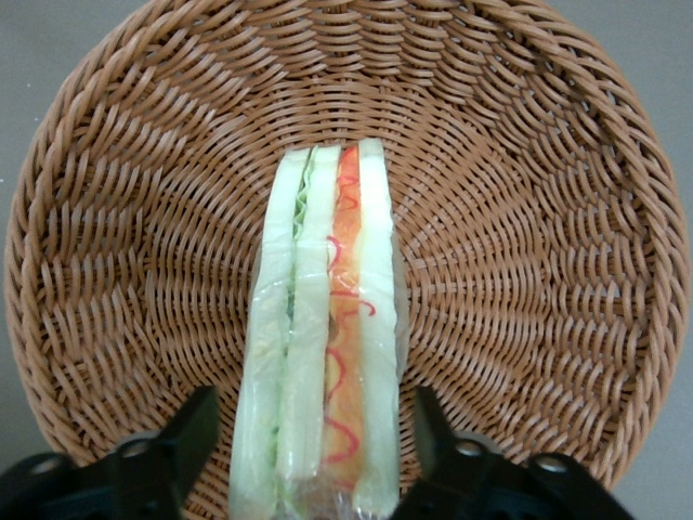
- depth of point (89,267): 20 cm
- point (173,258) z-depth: 22 cm
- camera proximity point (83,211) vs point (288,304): point (288,304)
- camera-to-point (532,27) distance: 16 cm
